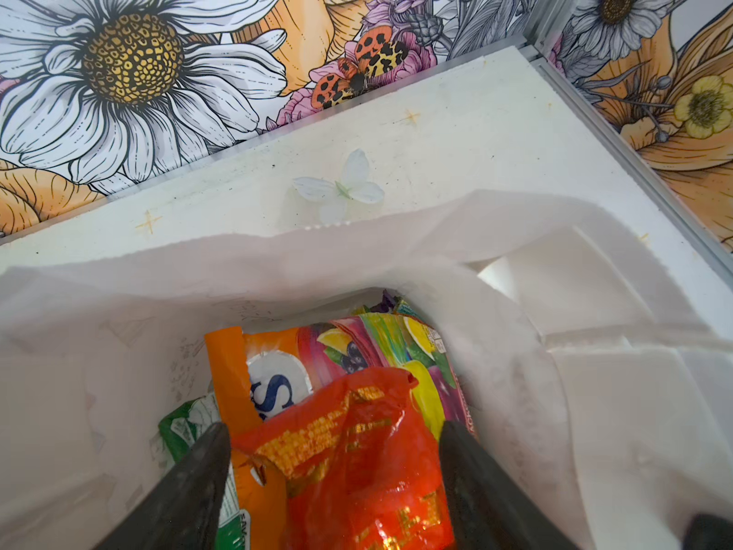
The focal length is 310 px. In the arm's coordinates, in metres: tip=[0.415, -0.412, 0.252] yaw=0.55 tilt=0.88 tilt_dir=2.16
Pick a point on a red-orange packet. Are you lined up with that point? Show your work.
Red-orange packet: at (360, 453)
Where the gripper would land if it went straight down: (337, 437)
Error right in the image ≈ 0.009 m
Error up in the image ≈ -0.007 m
Image right, in the arm's axes = (cos(yaw), sin(yaw)) = (cos(0.55), sin(0.55)) = (0.853, 0.523)
Image up, in the arm's axes = (-sin(yaw), cos(yaw)) = (-0.523, 0.853)
Move = error right * image right + error up * image up = 0.009 * (0.853, 0.523) + (-0.007) * (-0.523, 0.853) = (0.011, -0.001) m
Goal = tip + move = (0.415, -0.412) + (0.011, -0.001) = (0.426, -0.413) m
Distance to move = sqrt(0.011^2 + (-0.001)^2) = 0.011 m
Lined up (within 0.02 m)? 0.011 < 0.02, so yes
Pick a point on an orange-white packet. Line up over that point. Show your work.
Orange-white packet: at (236, 381)
Where the gripper would land if it went straight down: (337, 437)
Error right in the image ≈ -0.047 m
Error up in the image ≈ 0.021 m
Image right, in the arm's axes = (cos(yaw), sin(yaw)) = (cos(0.55), sin(0.55)) = (0.853, 0.523)
Image up, in the arm's axes = (-sin(yaw), cos(yaw)) = (-0.523, 0.853)
Move = error right * image right + error up * image up = -0.047 * (0.853, 0.523) + 0.021 * (-0.523, 0.853) = (-0.051, -0.007) m
Goal = tip + move = (0.415, -0.412) + (-0.051, -0.007) = (0.364, -0.419) m
Distance to move = sqrt((-0.051)^2 + (-0.007)^2) = 0.051 m
Lined up before the move (within 0.02 m)? 0.051 >= 0.02, so no
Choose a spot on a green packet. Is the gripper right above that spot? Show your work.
Green packet: at (182, 429)
Where the gripper would land if it went straight down: (337, 437)
Error right in the image ≈ -0.082 m
Error up in the image ≈ 0.001 m
Image right, in the arm's axes = (cos(yaw), sin(yaw)) = (cos(0.55), sin(0.55)) = (0.853, 0.523)
Image up, in the arm's axes = (-sin(yaw), cos(yaw)) = (-0.523, 0.853)
Move = error right * image right + error up * image up = -0.082 * (0.853, 0.523) + 0.001 * (-0.523, 0.853) = (-0.070, -0.042) m
Goal = tip + move = (0.415, -0.412) + (-0.070, -0.042) = (0.345, -0.454) m
Distance to move = sqrt((-0.070)^2 + (-0.042)^2) = 0.082 m
Lined up (within 0.02 m)? 0.082 >= 0.02, so no
